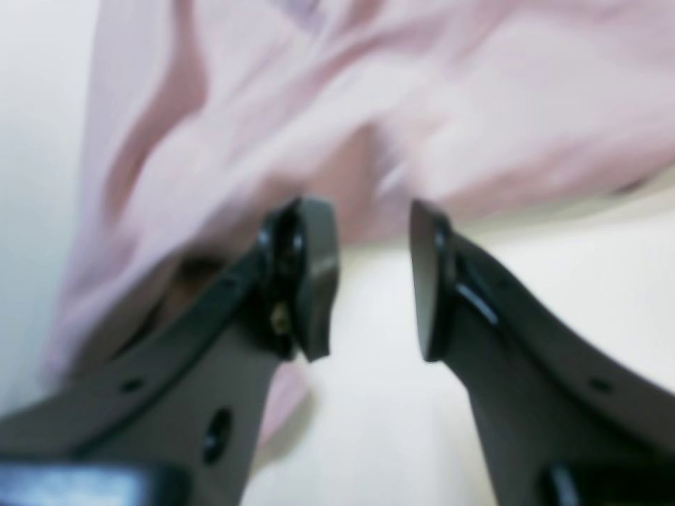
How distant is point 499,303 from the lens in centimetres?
7.1

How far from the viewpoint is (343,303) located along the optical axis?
0.217 meters

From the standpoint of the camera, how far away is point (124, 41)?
0.271 m

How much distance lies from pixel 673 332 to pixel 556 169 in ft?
0.342

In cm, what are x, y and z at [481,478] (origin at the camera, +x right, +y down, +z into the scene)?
(7.1, 11.2, 18.4)

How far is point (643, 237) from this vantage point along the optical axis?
199mm

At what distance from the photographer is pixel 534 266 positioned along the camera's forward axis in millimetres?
204

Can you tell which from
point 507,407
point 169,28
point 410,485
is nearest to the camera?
point 507,407

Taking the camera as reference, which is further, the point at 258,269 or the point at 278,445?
the point at 278,445

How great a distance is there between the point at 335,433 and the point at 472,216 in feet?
0.456

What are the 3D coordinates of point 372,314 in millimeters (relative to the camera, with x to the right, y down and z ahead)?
(20, 34, 212)

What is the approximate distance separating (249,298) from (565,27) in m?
0.262

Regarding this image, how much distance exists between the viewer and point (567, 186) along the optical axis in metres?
0.202

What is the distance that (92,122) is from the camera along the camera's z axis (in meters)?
0.261

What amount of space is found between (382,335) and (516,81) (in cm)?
16.9

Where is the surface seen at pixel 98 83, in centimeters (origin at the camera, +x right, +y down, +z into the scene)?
(-15.7, -11.2, 26.7)

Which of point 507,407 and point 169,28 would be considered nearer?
point 507,407

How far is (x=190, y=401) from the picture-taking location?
0.206 feet

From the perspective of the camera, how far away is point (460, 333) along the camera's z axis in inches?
3.33

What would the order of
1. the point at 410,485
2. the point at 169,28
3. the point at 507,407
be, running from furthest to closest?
the point at 169,28 → the point at 410,485 → the point at 507,407

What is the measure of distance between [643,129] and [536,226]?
77 mm

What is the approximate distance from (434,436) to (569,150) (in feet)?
0.550
